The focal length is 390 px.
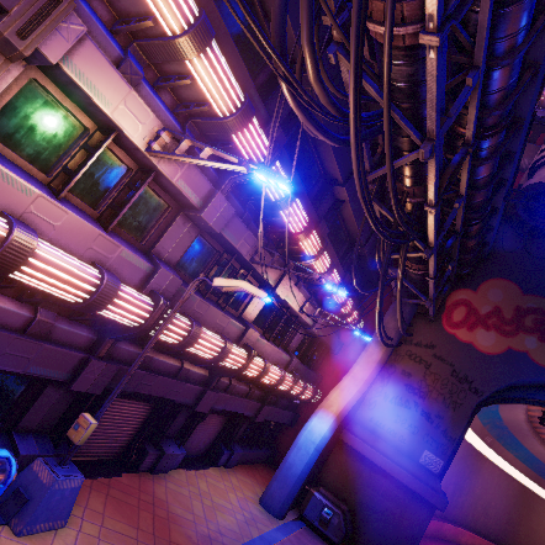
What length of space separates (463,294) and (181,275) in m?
15.0

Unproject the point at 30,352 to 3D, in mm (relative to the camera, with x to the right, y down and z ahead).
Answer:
(-4496, 1507, 8027)

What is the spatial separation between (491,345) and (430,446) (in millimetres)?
5620

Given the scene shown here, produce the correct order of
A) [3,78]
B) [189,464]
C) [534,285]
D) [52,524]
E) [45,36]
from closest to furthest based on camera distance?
[45,36] < [3,78] < [52,524] < [189,464] < [534,285]

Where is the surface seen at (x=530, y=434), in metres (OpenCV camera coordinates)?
(21.38, 13.40, 30.10)

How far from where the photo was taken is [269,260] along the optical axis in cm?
1303

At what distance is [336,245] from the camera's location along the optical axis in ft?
59.7

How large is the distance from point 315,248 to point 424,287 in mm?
6014

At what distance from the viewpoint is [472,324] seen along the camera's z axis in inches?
736

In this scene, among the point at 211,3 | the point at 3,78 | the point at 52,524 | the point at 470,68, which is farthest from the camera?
the point at 470,68

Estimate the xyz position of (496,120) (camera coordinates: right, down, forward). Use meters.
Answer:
(6.18, -4.19, 10.24)

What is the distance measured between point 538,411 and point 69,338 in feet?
96.3

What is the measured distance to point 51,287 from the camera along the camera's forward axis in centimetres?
723

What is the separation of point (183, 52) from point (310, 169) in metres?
7.30

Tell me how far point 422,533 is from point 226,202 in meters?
15.8

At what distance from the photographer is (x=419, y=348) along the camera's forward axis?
19.2 metres

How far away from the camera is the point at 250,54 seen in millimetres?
9805

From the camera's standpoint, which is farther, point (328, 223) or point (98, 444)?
point (328, 223)

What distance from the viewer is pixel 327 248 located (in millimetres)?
15945

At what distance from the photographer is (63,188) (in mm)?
7358

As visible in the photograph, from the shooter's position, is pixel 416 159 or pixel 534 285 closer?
pixel 416 159

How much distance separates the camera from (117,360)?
10.2 meters
